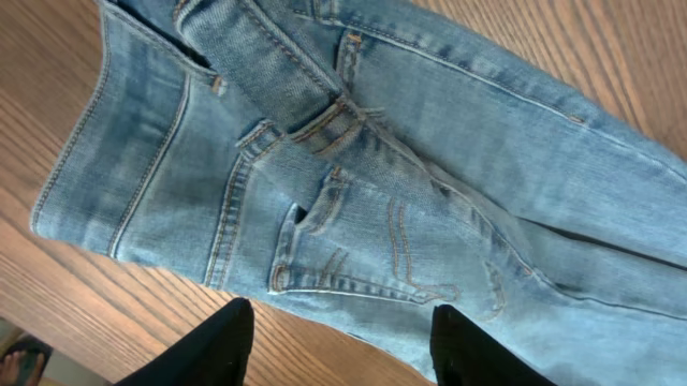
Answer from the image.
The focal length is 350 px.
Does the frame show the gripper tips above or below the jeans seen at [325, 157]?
below
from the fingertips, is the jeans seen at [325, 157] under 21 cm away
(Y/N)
Y
